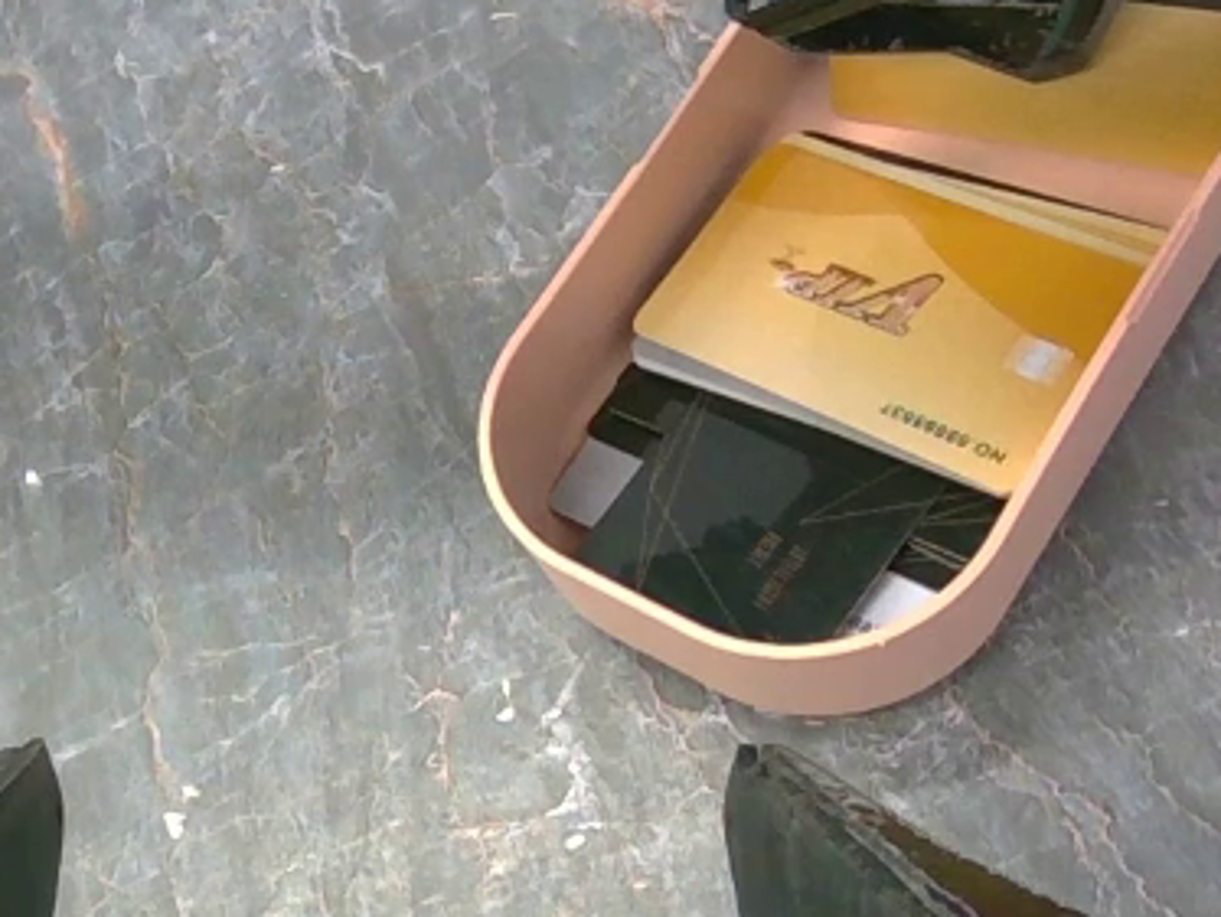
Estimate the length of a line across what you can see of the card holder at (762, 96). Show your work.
Physical size ≈ 10.4 cm
Opposite edges: (684, 98), (1147, 372)
Apparent size = √((1147 − 684)² + (372 − 98)²) = 538 px
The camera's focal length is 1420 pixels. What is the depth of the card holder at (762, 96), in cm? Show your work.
Distance = focal length × physical size / apparent size = 1420 × 10.4 / 538 = 27.4 cm
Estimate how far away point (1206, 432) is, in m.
0.266
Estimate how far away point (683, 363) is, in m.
0.288
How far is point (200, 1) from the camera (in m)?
0.424
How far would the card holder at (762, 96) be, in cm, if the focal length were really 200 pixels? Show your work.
Distance = focal length × physical size / apparent size = 200 × 10.4 / 538 = 3.9 cm
